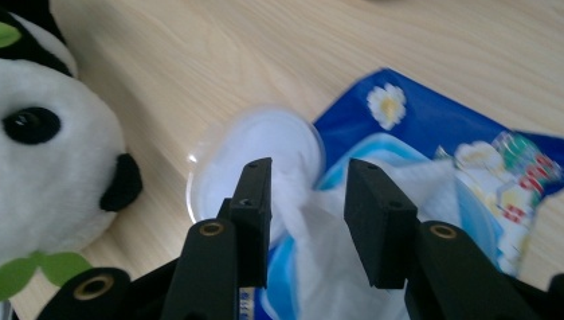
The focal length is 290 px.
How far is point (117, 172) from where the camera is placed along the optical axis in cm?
18.2

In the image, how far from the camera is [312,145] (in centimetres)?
16.5

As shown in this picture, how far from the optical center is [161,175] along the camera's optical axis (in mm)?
220

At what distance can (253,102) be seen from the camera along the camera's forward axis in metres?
0.23

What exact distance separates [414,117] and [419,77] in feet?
0.26

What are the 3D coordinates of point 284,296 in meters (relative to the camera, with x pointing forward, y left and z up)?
(0.148, -0.001, -0.069)

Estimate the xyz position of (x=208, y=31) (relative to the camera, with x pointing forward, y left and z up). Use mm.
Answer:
(255, 64, 113)

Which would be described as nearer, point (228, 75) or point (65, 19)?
point (228, 75)

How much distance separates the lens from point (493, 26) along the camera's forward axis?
0.713 feet

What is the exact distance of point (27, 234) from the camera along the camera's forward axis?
149mm

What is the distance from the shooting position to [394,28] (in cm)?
22.9

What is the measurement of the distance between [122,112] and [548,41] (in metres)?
0.33

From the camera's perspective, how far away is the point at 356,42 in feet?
0.76

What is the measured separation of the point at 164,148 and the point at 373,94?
0.16m

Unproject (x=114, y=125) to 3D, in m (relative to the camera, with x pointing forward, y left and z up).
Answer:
(0.190, 0.110, 0.023)

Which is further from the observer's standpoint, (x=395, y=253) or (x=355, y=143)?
(x=355, y=143)

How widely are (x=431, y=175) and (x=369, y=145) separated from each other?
0.04 meters

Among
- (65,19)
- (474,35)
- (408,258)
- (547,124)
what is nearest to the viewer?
(408,258)

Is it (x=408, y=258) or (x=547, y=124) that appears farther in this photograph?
(x=547, y=124)

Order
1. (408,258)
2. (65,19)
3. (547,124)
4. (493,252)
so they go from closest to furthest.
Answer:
1. (408,258)
2. (493,252)
3. (547,124)
4. (65,19)

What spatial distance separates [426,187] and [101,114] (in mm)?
190

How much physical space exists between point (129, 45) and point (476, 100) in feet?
0.95

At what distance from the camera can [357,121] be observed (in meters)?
0.16
